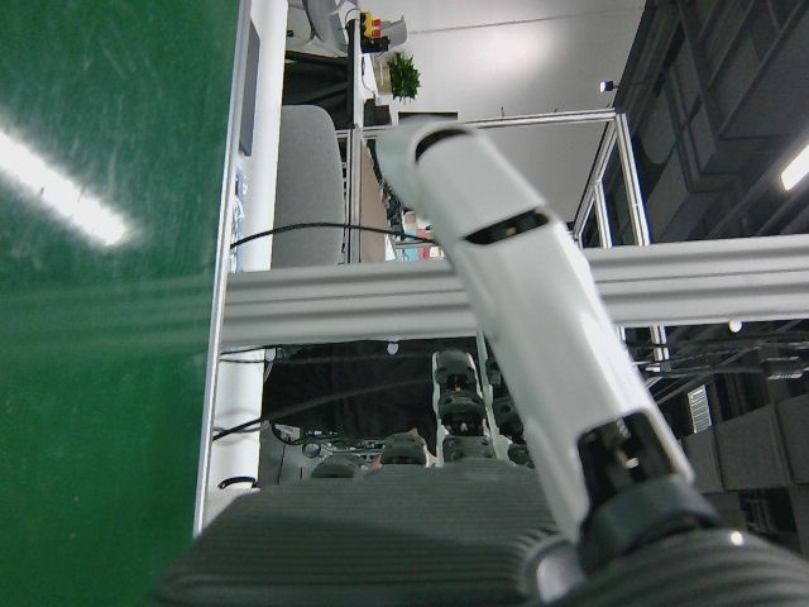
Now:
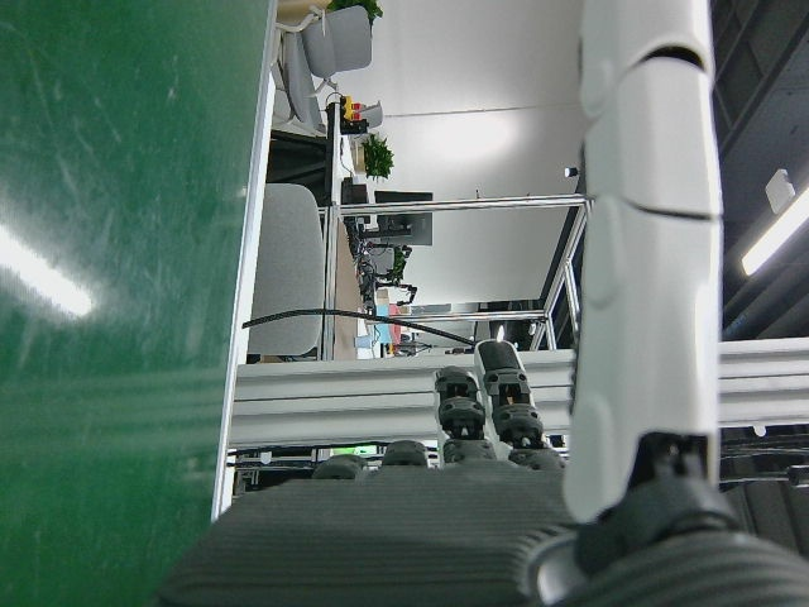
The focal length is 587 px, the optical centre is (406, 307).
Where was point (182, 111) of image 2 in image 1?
[154, 17]
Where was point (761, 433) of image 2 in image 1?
[736, 328]
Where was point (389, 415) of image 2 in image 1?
[381, 314]
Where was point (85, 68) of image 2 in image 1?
out of view
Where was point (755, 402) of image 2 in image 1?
[732, 298]
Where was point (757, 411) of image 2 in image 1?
[733, 307]
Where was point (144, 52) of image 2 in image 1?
out of view
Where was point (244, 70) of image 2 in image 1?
out of view
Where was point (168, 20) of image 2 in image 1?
out of view
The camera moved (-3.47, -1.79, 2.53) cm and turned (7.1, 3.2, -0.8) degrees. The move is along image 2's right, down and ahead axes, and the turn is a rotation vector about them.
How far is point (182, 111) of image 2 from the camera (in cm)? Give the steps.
Same point in image 1: (154, 17)
Lens distortion: small
Corrected for the turn = (154, 17) rotated by (-7.1, -3.2, 0.8) degrees = (132, 93)
Disparity in x = 132 - 182 = -50 px
Pixels from centre = 132 - 406 = -274 px
Depth = (focal length × move right - pixels from centre × move ahead) / disparity = (587 × (-3.47) - (-274) × 2.53) / (-50) = (-2036.89 - (-693.22)) / (-50) = -1343.67 / (-50) = 26.9 cm
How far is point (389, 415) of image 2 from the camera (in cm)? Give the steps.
Same point in image 1: (381, 314)
Lens distortion: small
Corrected for the turn = (381, 314) rotated by (-7.1, -3.2, 0.8) degrees = (347, 387)
Disparity in x = 347 - 389 = -42 px
Pixels from centre = 347 - 406 = -59 px
Depth = (focal length × move right - pixels from centre × move ahead) / disparity = (587 × (-3.47) - (-59) × 2.53) / (-42) = (-2036.89 - (-149.27)) / (-42) = -1887.62 / (-42) = 44.9 cm
